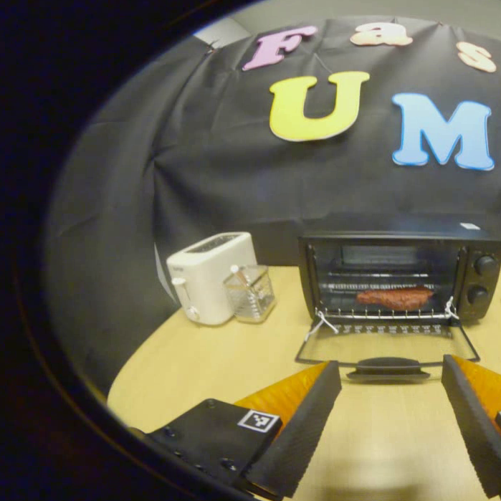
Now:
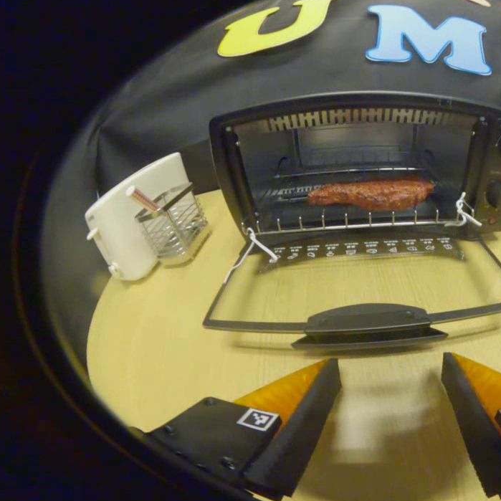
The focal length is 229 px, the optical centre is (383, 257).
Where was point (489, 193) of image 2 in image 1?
[469, 296]
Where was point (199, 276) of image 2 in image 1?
[271, 333]
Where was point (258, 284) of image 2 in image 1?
[319, 344]
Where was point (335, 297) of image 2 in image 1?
[368, 356]
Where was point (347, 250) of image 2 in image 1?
[378, 330]
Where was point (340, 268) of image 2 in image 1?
[373, 340]
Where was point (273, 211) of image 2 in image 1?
[328, 298]
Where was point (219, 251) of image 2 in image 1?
[286, 318]
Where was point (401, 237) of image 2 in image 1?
[411, 324]
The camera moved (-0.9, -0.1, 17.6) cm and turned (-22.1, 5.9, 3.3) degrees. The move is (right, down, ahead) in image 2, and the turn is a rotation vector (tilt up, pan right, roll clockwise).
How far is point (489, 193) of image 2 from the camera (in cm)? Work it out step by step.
Same point in image 1: (469, 296)
Lens distortion: too large to triangulate
Depth by eye ≈ 24.5 cm
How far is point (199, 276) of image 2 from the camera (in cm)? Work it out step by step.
Same point in image 1: (271, 333)
Lens distortion: too large to triangulate
Depth by eye ≈ 24.5 cm
